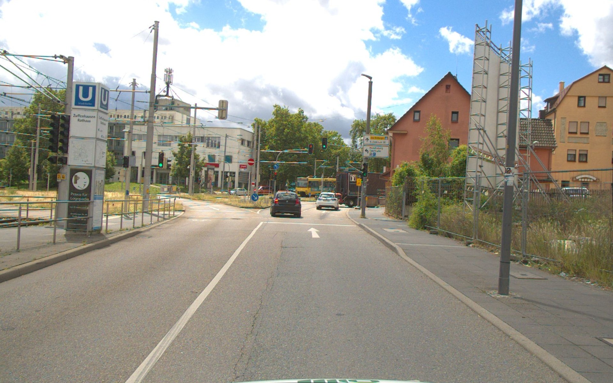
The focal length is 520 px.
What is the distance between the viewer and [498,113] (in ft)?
68.1

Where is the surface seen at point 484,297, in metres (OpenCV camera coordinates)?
(2.53, 1.53, 7.56)

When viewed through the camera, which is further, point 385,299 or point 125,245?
point 125,245

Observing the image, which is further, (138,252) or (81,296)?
(138,252)

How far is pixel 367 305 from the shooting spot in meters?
6.94

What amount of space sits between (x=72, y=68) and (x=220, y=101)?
10.9 meters

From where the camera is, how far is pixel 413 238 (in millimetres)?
16260

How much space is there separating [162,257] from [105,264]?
4.66ft

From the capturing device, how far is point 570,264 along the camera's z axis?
33.0 feet

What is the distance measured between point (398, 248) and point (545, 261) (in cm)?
368

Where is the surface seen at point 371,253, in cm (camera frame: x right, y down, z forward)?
(149, 154, 1282)

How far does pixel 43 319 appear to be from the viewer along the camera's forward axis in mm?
5879

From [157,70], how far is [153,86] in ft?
2.92

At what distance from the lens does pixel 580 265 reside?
988 centimetres

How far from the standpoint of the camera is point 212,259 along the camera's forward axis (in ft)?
35.2

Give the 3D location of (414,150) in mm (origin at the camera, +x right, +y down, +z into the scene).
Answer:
(8718, -3074, 43476)

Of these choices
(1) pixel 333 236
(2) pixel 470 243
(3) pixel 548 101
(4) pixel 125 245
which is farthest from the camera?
(3) pixel 548 101

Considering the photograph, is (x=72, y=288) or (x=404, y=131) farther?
(x=404, y=131)

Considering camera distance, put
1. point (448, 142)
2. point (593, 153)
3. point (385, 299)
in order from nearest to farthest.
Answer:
point (385, 299)
point (448, 142)
point (593, 153)

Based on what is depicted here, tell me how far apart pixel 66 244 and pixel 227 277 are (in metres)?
5.15

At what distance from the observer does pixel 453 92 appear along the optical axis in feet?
141

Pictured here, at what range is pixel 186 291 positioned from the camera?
7625 millimetres

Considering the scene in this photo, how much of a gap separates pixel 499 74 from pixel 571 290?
50.4 ft
